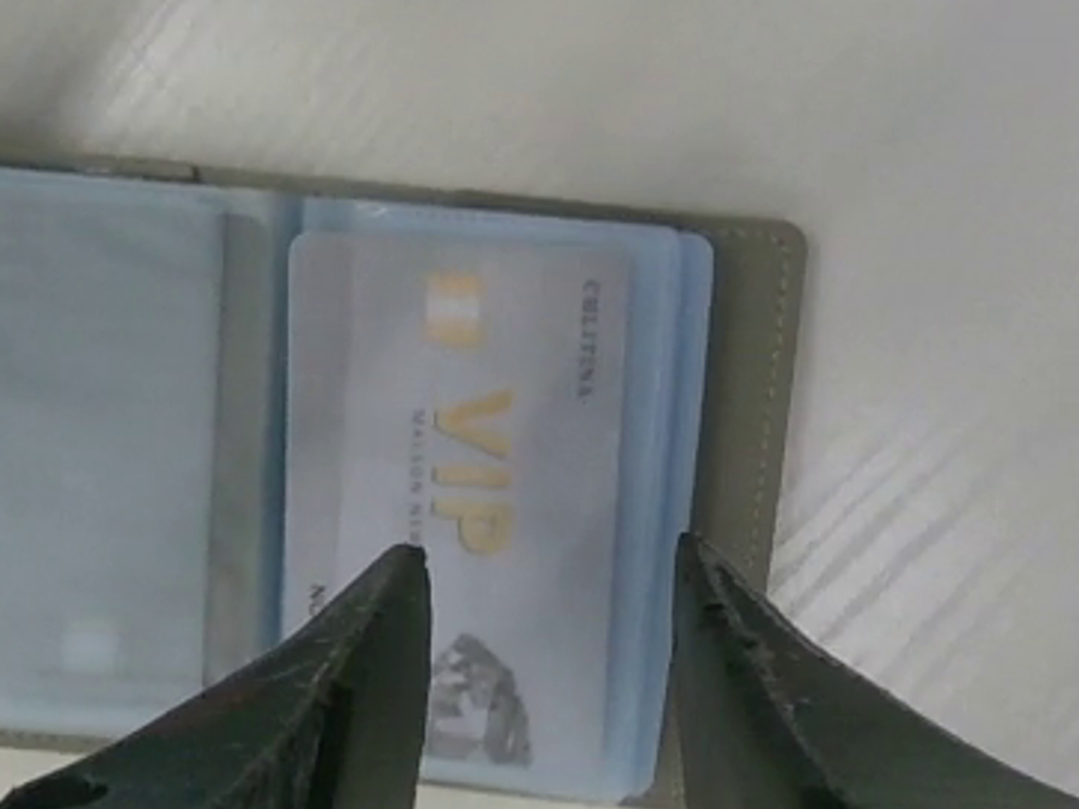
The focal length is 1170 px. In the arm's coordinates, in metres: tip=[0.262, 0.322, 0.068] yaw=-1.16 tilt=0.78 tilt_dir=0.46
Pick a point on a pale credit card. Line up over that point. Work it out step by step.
Pale credit card: pixel (480, 462)
Where the gripper would land: (568, 515)
Gap right in the image ~ -0.014 m
Gap up in the image ~ 0.008 m
Image right, in the arm's axes = (cos(yaw), sin(yaw)) = (cos(-1.16), sin(-1.16)) = (0.399, -0.917)
Image up, in the arm's axes = (-sin(yaw), cos(yaw)) = (0.917, 0.399)
Move = gap right * image right + gap up * image up = -0.014 * (0.399, -0.917) + 0.008 * (0.917, 0.399) = (0.002, 0.016) m
New position = tip + move = (0.262, 0.322) + (0.002, 0.016) = (0.264, 0.338) m
Length of the move = sqrt(0.002**2 + 0.016**2) = 0.016 m
Already lined up (within 0.02 m)? 0.016 < 0.02, so yes
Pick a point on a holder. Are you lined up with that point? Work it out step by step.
Holder: pixel (759, 373)
Where the gripper would land: (568, 515)
Gap right in the image ~ 0.032 m
Gap up in the image ~ 0.022 m
Image right, in the arm's axes = (cos(yaw), sin(yaw)) = (cos(-1.16), sin(-1.16)) = (0.399, -0.917)
Image up, in the arm's axes = (-sin(yaw), cos(yaw)) = (0.917, 0.399)
Move = gap right * image right + gap up * image up = 0.032 * (0.399, -0.917) + 0.022 * (0.917, 0.399) = (0.033, -0.021) m
New position = tip + move = (0.262, 0.322) + (0.033, -0.021) = (0.295, 0.301) m
Length of the move = sqrt(0.033**2 + (-0.021)**2) = 0.039 m
Lined up (within 0.02 m)? 0.039 >= 0.02, so no
